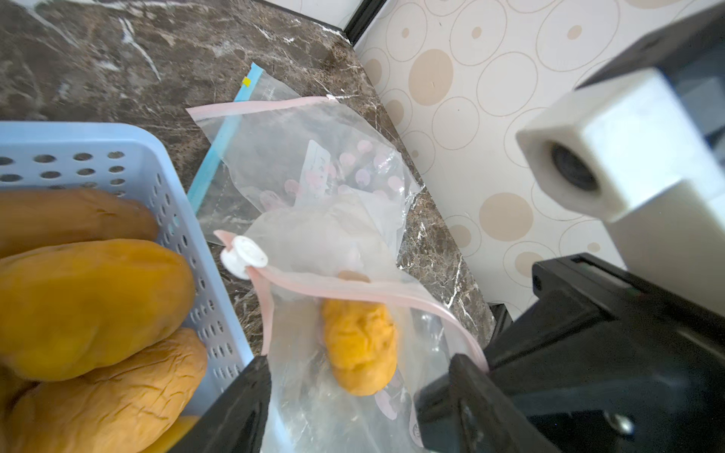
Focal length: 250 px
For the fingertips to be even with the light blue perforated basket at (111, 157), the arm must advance 10.1 centimeters.
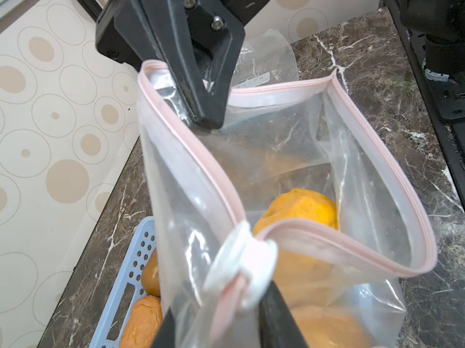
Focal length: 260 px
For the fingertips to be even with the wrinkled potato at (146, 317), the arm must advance 15.6 centimeters.
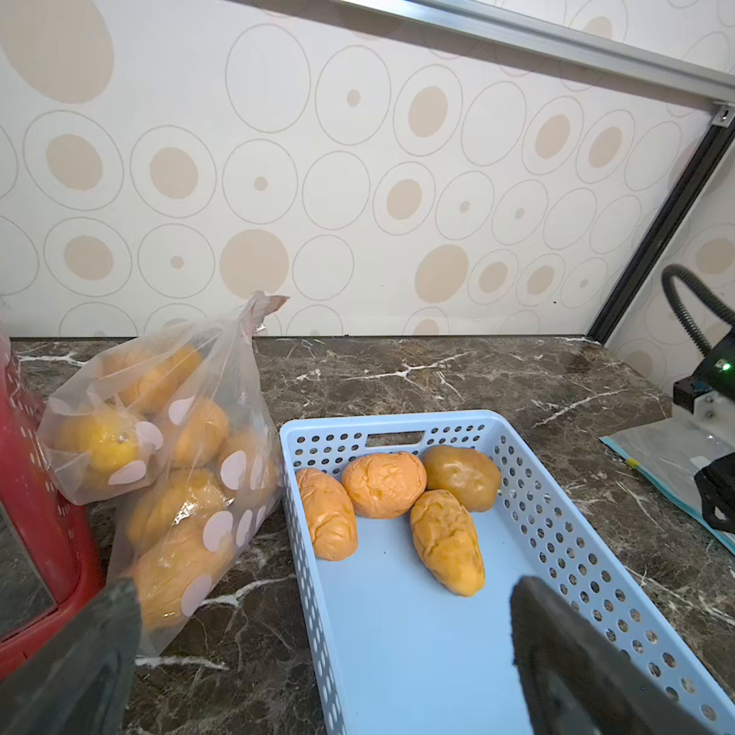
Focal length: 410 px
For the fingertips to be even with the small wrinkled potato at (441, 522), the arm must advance 21.1 centimeters.
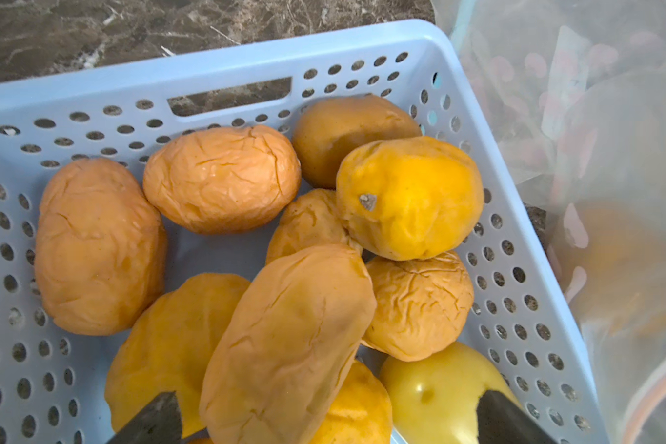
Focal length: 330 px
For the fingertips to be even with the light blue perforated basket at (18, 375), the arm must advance 3.3 centimeters.
